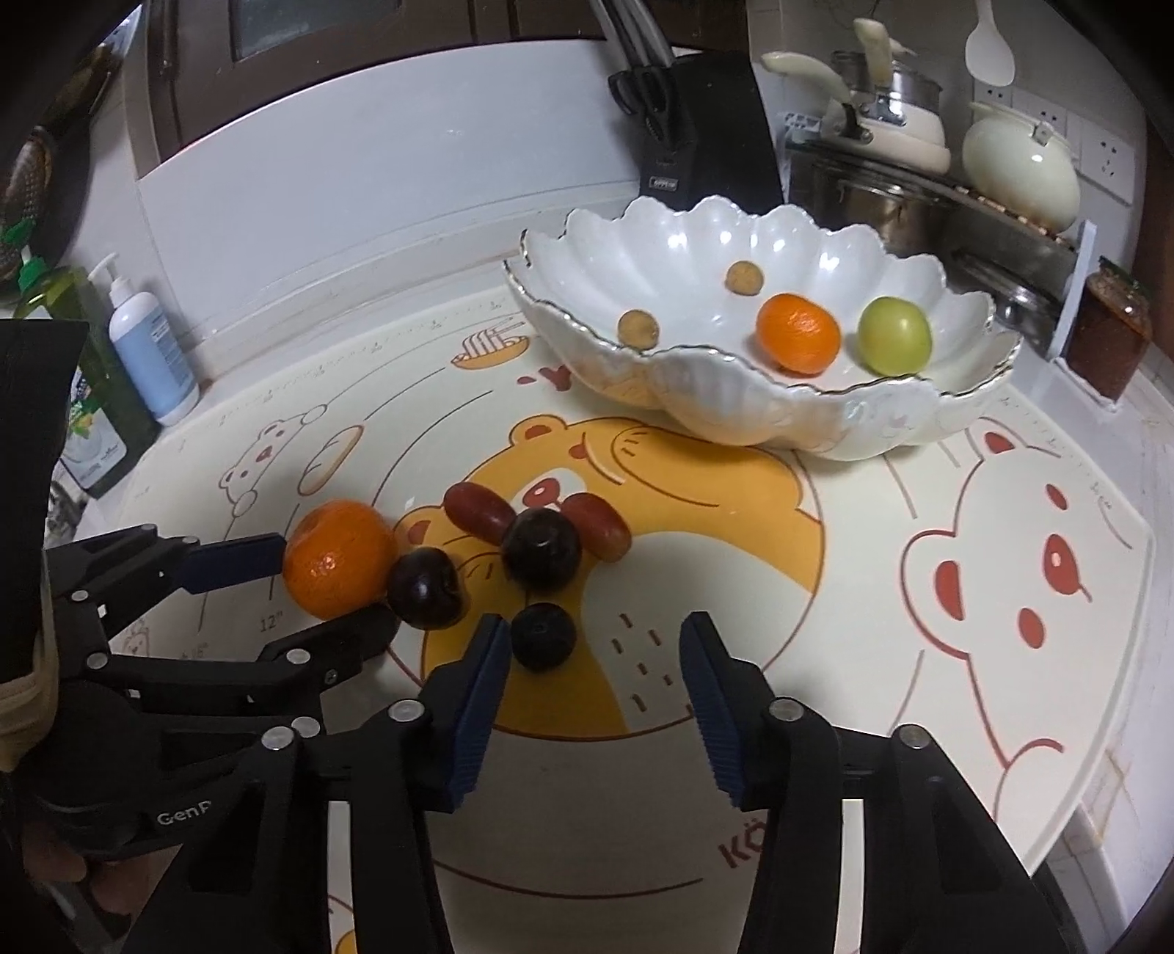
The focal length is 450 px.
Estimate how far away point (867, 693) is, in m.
0.118
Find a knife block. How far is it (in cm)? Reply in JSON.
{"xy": [698, 124], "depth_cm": 29.6}
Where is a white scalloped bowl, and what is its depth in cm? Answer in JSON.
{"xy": [734, 418], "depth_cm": 14.3}
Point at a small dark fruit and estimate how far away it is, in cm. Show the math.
Location: (543, 635)
Opposite edges: (543, 602), (546, 672)
Size in the image = √((546 - 543)² + (672 - 602)²) = 70 px
Actual size ≈ 2.2 cm
Distance from the camera = focal length · actual size / size in the image = 450 · 2.2 / 70 = 14.1 cm
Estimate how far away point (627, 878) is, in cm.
9.1
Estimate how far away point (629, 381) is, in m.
0.159
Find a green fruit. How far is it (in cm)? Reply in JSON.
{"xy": [894, 335], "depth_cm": 19.3}
